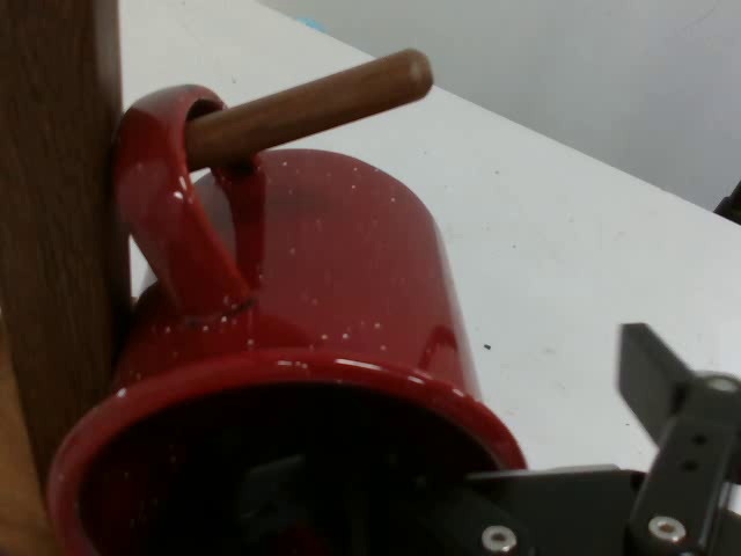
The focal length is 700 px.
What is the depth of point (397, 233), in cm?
16.7
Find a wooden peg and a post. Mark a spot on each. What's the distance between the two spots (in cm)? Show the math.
Wooden peg: at (301, 104), depth ~ 12.9 cm
Post: at (53, 209), depth ~ 13.0 cm
Offset in the image plane ~ 4.9 cm
Depth offset = 13.0 - 12.9 = 0.1 cm
Total distance = sqrt(offset in the image plane**2 + depth offset**2) = sqrt(4.9**2 + 0.1**2) = 4.9 cm
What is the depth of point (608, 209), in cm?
42.3
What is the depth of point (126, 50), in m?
0.419
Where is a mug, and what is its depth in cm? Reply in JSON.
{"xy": [337, 278], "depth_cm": 14.3}
